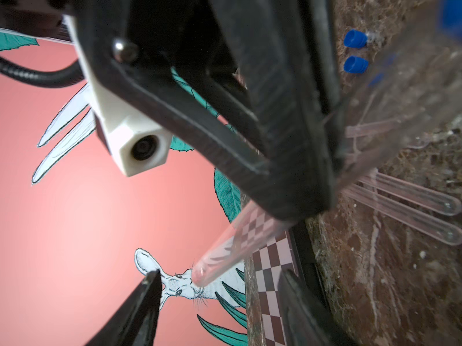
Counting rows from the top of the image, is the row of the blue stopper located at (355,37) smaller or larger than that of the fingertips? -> The row number is smaller for the blue stopper located at (355,37).
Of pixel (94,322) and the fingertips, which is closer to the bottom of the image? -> Pixel (94,322) is nearer the bottom of the image than the fingertips.
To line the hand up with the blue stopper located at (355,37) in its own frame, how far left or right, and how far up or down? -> In the end effector's frame, pointing the fingers straight at the blue stopper located at (355,37) calls for a shift of 15.2cm to the right and 11.1cm up.
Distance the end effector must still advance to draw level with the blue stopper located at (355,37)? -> 18.6cm from the fingertips.
